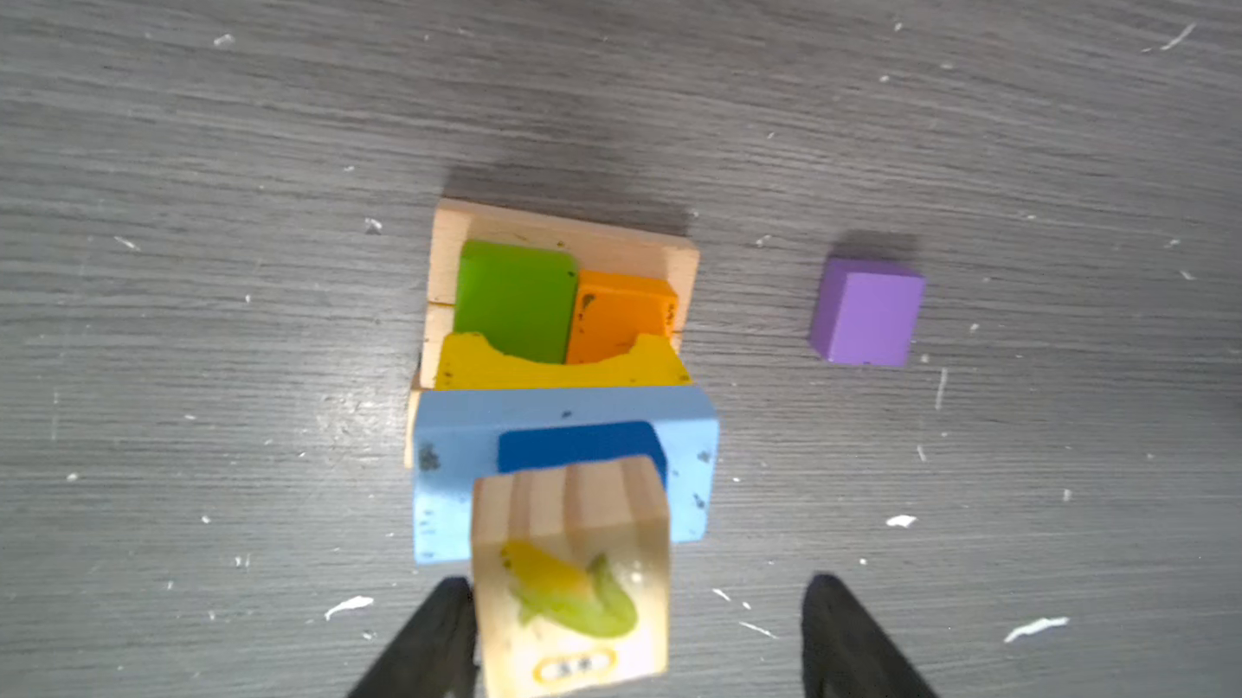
Is the purple cube at pixel 866,315 skinnier than 5 centimetres?
a) No
b) Yes
b) Yes
Looking at the light-blue brick at pixel 556,415, would the purple cube at pixel 866,315 have to come closer to the camera or go farther from it to end up there?
a) farther
b) closer
b) closer
Which horizontal direction does the light-blue brick at pixel 556,415 take toward the purple cube at pixel 866,315 in this image, right or left?
a) right
b) left
a) right
